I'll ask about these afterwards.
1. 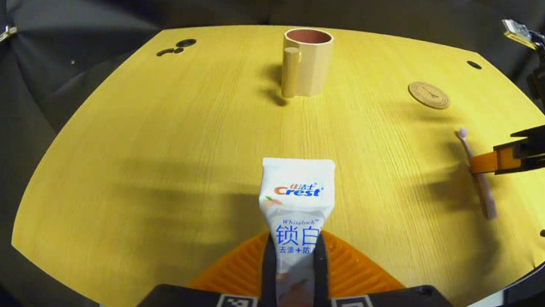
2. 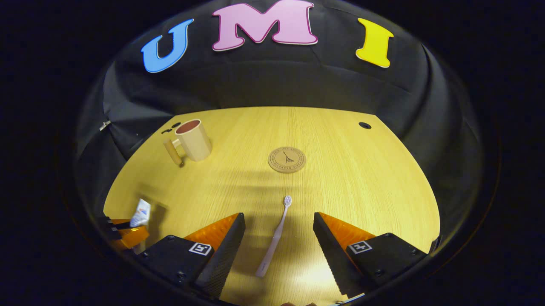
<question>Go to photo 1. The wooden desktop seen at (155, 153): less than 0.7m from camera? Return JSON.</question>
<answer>{"result": true}</answer>
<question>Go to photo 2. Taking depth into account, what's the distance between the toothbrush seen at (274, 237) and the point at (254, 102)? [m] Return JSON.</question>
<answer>{"result_m": 0.576}</answer>
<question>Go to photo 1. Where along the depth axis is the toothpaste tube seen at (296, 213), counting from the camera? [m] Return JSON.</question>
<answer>{"result_m": 0.133}</answer>
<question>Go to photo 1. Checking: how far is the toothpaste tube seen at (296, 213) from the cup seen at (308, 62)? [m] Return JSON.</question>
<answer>{"result_m": 0.268}</answer>
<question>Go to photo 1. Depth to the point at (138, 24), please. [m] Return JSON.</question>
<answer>{"result_m": 0.518}</answer>
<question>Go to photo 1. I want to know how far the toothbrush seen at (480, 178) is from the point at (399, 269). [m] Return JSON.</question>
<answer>{"result_m": 0.210}</answer>
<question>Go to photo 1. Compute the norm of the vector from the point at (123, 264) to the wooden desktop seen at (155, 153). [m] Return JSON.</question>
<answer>{"result_m": 0.169}</answer>
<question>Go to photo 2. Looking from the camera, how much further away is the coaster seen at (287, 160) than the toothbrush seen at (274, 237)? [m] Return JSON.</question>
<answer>{"result_m": 0.149}</answer>
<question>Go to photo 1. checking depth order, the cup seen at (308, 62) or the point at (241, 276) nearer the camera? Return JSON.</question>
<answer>{"result": "point at (241, 276)"}</answer>
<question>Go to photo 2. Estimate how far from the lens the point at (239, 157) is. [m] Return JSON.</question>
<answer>{"result_m": 0.361}</answer>
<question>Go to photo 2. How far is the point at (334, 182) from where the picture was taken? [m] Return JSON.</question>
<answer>{"result_m": 0.277}</answer>
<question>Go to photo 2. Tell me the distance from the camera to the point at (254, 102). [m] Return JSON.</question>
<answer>{"result_m": 0.563}</answer>
